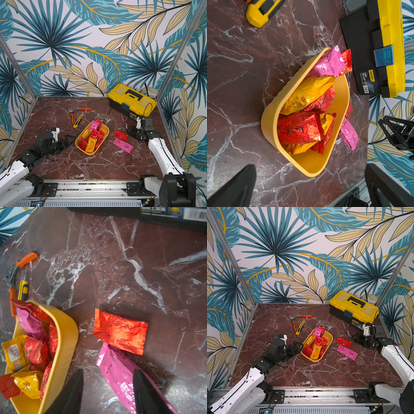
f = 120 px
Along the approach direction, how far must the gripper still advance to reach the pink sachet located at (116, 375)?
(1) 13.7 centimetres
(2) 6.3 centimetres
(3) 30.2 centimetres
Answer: (2)
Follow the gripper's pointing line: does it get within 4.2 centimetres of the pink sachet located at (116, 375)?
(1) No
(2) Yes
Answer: (1)
